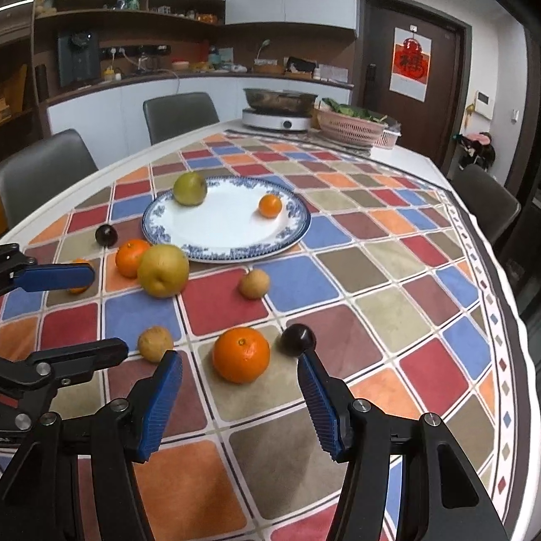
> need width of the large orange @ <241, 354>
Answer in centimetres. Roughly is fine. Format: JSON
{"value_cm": 4}
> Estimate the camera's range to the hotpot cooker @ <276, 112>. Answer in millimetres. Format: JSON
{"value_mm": 693}
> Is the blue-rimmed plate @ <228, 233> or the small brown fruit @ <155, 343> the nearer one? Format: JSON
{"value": "small brown fruit"}
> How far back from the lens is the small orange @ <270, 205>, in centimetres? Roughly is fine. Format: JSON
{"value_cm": 31}
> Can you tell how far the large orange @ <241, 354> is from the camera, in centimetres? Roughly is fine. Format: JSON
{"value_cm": 16}
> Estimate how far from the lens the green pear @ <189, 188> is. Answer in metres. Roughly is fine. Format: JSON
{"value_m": 0.32}
